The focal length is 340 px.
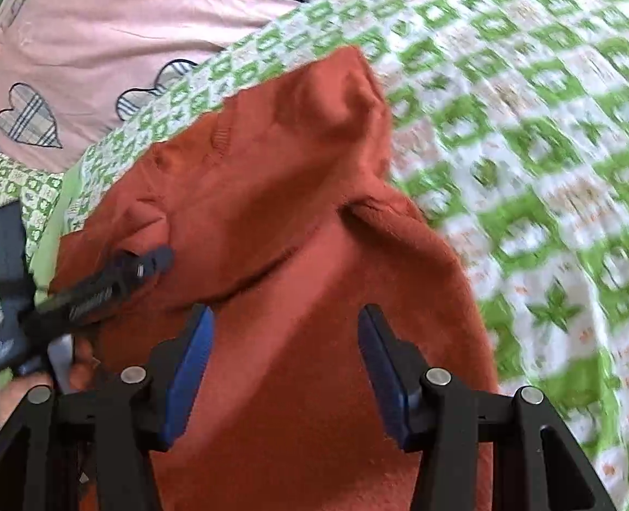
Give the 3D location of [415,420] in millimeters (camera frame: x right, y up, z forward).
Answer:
(24, -38, 69)

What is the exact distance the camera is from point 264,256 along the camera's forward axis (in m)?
0.216

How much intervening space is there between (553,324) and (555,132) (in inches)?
4.54

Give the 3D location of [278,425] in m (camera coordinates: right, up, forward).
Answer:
(-0.017, -0.091, 0.161)

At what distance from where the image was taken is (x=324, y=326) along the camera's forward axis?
18.2 centimetres

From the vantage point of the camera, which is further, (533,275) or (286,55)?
(286,55)

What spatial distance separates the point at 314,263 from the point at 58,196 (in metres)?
0.748

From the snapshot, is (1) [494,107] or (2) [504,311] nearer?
(2) [504,311]

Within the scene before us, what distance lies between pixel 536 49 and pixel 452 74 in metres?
0.076

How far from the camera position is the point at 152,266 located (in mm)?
244

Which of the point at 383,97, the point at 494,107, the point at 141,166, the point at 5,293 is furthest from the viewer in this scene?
the point at 141,166

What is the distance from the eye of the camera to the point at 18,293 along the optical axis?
141 millimetres

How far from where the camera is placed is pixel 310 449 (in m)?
0.144

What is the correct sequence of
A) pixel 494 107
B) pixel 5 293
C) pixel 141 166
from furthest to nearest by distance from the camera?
pixel 141 166 > pixel 494 107 > pixel 5 293

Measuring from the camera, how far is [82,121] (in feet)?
1.632

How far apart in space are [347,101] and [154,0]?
1.171 ft

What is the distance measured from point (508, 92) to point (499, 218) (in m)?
0.099

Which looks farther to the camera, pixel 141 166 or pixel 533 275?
pixel 141 166

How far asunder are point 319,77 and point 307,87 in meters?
0.015

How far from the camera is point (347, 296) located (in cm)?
18.5

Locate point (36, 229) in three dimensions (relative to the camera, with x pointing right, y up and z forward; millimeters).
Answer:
(-627, 44, 565)

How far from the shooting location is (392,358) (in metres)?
0.085

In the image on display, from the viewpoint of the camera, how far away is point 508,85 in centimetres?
18.2
